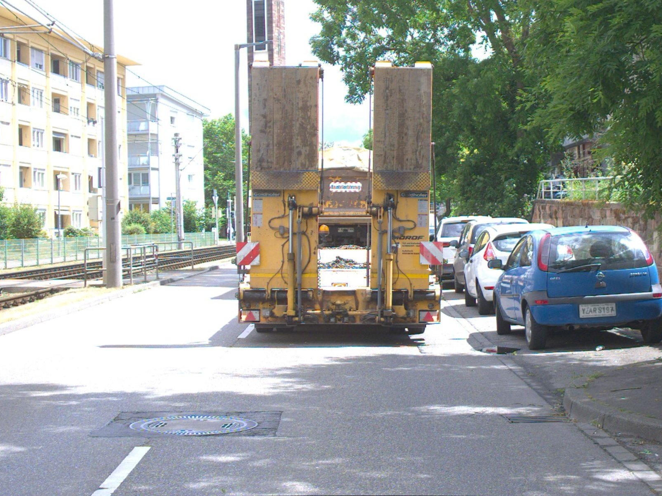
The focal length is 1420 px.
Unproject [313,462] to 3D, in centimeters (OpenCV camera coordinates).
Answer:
(-12, 138, 919)

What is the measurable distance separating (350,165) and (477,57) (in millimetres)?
18462

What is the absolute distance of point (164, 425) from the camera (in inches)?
425

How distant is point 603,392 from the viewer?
1173cm

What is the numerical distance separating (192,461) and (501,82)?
30.9 metres

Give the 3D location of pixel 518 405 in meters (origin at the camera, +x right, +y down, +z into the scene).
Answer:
(1.57, 1.32, 11.87)

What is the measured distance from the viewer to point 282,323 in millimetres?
17470

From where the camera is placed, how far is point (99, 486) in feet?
27.4

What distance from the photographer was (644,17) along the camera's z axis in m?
9.63

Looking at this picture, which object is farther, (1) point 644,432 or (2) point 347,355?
(2) point 347,355

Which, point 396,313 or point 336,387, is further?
point 396,313

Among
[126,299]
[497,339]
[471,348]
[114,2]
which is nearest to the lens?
[471,348]

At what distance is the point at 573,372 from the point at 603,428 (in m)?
4.20

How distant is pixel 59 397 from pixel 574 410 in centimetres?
449

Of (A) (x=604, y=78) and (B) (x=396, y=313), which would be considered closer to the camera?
(A) (x=604, y=78)

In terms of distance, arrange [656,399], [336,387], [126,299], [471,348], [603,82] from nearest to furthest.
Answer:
[603,82] < [656,399] < [336,387] < [471,348] < [126,299]

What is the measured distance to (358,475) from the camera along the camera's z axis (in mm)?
8663

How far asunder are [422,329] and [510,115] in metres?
22.5

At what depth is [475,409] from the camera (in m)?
11.7

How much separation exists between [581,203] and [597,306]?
43.8ft

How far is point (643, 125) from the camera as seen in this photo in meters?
9.84

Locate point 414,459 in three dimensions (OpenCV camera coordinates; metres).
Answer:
(0.55, 1.37, 9.24)

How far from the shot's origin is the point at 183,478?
8.50m
